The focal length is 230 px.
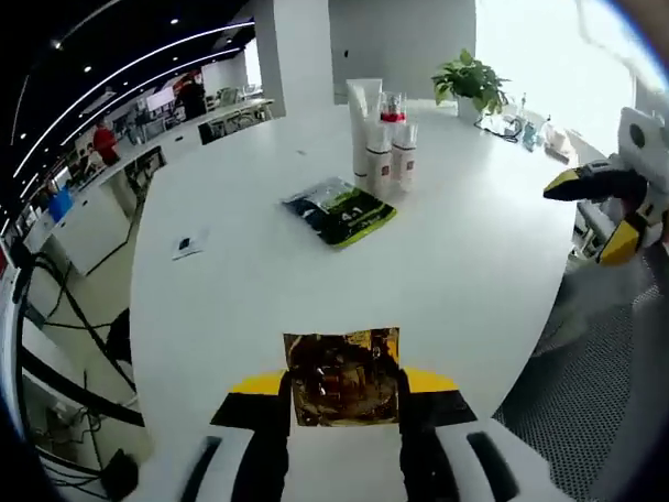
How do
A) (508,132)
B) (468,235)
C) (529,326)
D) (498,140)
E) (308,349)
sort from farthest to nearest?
(508,132)
(498,140)
(468,235)
(529,326)
(308,349)

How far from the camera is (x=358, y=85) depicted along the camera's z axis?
25.7 cm

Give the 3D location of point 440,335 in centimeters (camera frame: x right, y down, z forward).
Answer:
(10.0, 7.8, 19.2)

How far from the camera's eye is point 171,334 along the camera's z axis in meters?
0.212

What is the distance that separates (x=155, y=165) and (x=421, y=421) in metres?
3.709

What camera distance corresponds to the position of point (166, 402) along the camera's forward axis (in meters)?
0.153

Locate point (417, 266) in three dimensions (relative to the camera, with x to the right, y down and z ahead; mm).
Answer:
(94, 18, 253)

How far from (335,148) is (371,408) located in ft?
1.813

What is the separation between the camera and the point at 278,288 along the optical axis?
249 millimetres

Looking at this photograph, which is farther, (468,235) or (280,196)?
(280,196)

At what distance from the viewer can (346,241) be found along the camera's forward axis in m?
0.289

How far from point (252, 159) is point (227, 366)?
521 mm

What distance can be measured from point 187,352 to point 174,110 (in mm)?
4842

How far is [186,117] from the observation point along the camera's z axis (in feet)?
9.564

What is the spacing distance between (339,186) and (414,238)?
16.4 cm

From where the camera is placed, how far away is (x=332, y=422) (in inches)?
3.98

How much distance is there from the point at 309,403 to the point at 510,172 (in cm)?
63.9

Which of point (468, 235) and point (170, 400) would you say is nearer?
point (170, 400)

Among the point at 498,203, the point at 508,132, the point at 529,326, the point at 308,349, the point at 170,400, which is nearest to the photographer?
the point at 308,349

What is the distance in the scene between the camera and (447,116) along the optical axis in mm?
876

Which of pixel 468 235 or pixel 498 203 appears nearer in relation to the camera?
pixel 468 235

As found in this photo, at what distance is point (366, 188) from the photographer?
1.157 ft

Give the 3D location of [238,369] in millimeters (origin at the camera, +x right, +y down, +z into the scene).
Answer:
(-91, 109, 184)
